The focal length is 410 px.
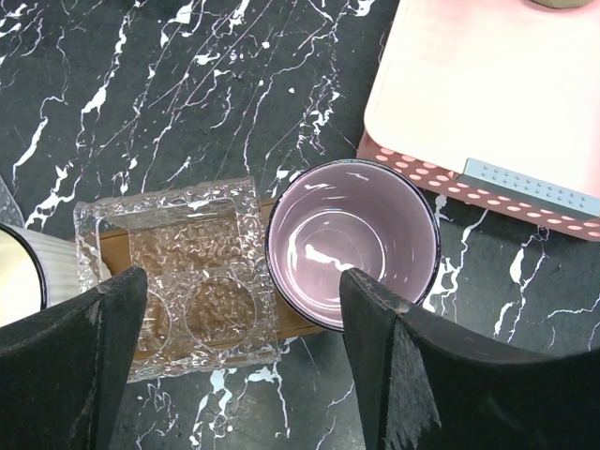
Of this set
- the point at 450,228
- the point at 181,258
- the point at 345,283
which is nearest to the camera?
the point at 345,283

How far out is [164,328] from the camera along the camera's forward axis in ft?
0.67

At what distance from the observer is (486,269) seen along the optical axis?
12.75 inches

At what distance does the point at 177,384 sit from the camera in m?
0.30

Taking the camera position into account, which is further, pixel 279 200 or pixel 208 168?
pixel 208 168

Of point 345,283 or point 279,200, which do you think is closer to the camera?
point 345,283

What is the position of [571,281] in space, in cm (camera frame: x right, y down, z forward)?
(20.4, 4.3, 32.5)

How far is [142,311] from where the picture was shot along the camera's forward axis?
0.456 feet

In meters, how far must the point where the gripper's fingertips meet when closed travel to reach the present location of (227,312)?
0.07

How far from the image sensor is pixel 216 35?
353mm

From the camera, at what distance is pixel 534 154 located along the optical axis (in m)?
0.34

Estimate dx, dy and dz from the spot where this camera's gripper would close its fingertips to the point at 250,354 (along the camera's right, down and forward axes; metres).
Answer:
(-0.004, 0.047, 0.058)

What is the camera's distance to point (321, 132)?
340 millimetres

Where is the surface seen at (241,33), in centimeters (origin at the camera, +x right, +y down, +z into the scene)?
(-5.2, -16.8, 35.4)

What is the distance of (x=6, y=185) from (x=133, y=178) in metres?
0.11

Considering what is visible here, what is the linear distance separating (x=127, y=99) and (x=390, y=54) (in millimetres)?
220

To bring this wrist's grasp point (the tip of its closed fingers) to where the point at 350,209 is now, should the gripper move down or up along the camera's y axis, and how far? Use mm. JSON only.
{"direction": "up", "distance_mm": 29}

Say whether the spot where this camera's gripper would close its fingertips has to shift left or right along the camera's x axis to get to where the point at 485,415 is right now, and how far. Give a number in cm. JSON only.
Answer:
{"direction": "right", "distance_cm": 4.7}

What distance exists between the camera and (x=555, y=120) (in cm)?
34.5

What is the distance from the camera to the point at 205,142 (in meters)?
0.33

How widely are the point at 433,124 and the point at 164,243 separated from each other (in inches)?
9.19

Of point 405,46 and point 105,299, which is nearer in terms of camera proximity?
point 105,299

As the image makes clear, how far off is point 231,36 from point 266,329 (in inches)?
10.54

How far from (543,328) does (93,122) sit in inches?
15.55

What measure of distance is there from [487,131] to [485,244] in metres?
0.09

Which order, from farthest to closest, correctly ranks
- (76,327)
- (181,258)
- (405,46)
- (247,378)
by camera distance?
(405,46), (247,378), (181,258), (76,327)

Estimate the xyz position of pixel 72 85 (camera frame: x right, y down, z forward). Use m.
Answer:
(-0.200, -0.123, 0.340)
